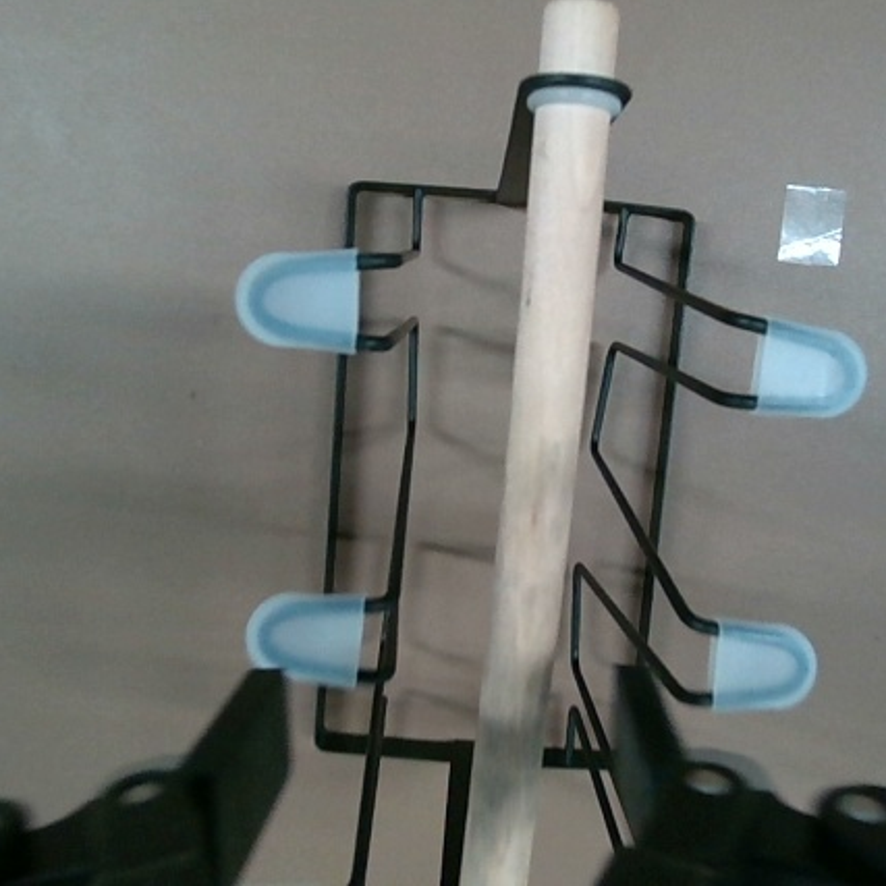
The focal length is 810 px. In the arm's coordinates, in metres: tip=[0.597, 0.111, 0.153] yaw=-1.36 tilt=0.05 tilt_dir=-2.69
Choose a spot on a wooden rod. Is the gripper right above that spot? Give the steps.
Wooden rod: pixel (567, 171)
Going straight down, the gripper lands at: (472, 498)
Offset right in the image: about 0.023 m
Offset up in the image: about 0.103 m
Image right, in the arm's axes = (cos(yaw), sin(yaw)) = (cos(-1.36), sin(-1.36)) = (0.209, -0.978)
Image up, in the arm's axes = (-sin(yaw), cos(yaw)) = (0.978, 0.209)
Move = offset right * image right + offset up * image up = 0.023 * (0.209, -0.978) + 0.103 * (0.978, 0.209) = (0.106, -0.001) m
New position = tip + move = (0.597, 0.111) + (0.106, -0.001) = (0.703, 0.110) m
Length of the move = sqrt(0.106^2 + (-0.001)^2) = 0.106 m
Lined up (within 0.02 m)? 0.106 >= 0.02, so no
